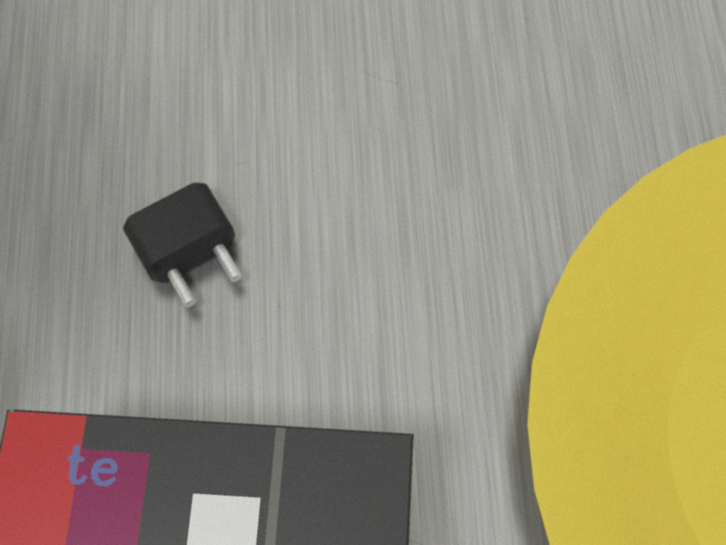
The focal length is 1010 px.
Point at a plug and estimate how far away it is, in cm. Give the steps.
Pixel: (181, 236)
Edge pixels: (145, 269), (229, 222)
Span in pixels = √((229 - 145)² + (269 - 222)²) = 96 px
True span ≈ 3.5 cm
Distance = focal length · true span / span in pixels = 1010 · 3.5 / 96 = 36.8 cm
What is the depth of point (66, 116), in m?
0.406
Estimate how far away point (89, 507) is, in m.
0.280
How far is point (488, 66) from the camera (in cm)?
41.4
